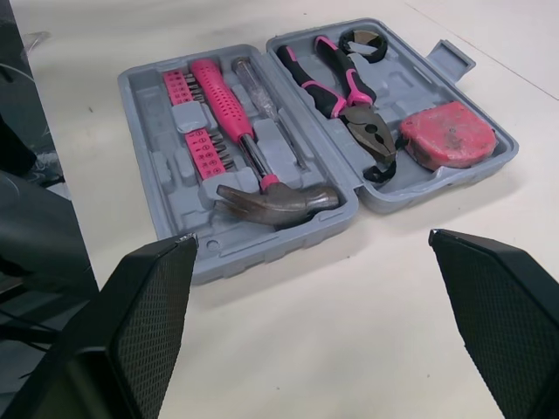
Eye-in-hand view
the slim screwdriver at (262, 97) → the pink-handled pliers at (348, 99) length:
6.8 cm.
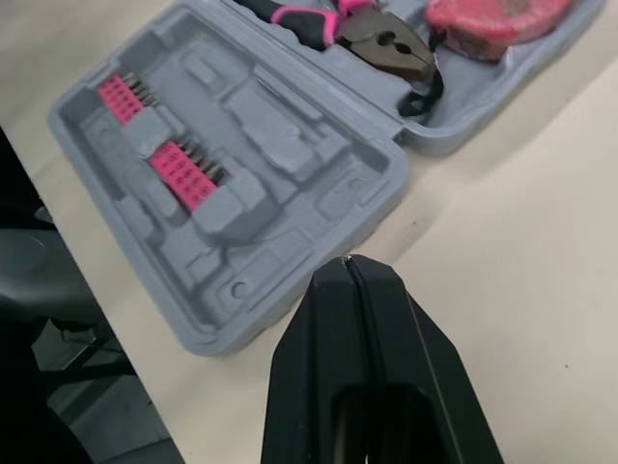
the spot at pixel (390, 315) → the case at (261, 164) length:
13.5 cm.
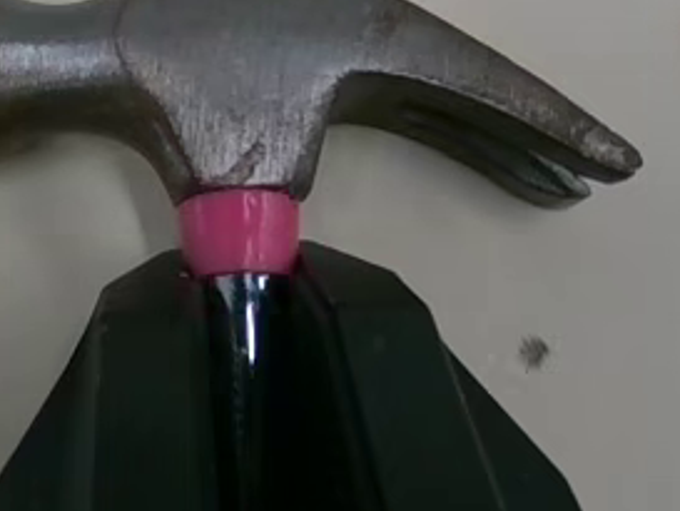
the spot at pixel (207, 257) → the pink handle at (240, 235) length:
0.4 cm.
